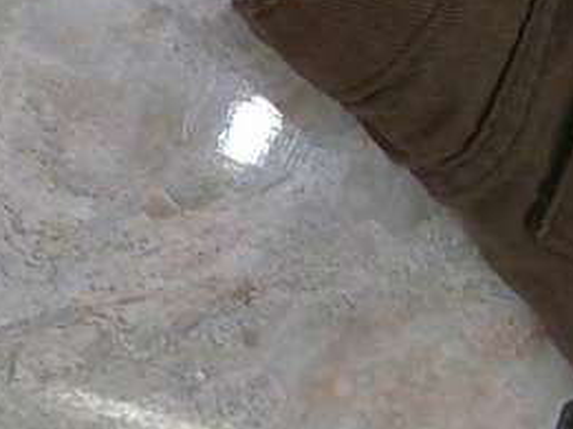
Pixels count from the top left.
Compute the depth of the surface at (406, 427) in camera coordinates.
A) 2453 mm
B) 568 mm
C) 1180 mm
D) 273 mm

D

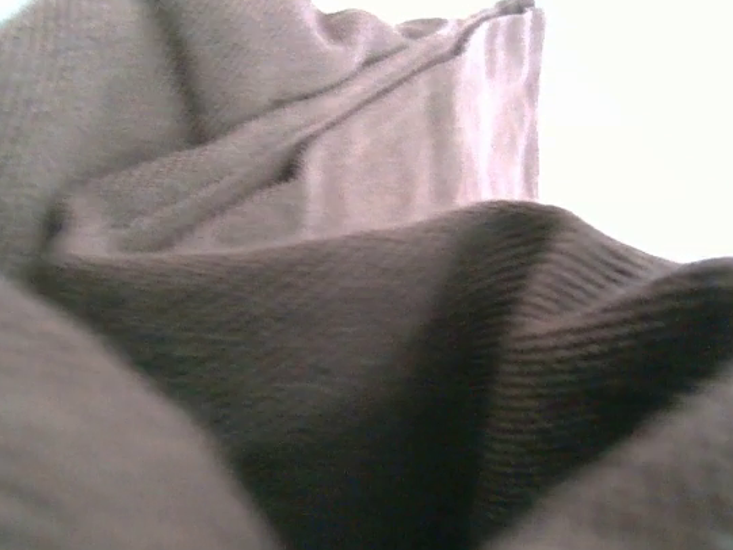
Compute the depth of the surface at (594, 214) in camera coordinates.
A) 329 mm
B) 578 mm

B

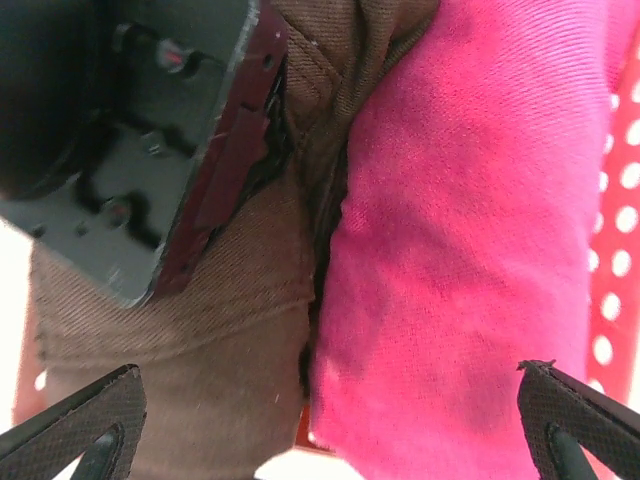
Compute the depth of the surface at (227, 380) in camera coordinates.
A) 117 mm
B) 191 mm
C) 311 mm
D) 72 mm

A

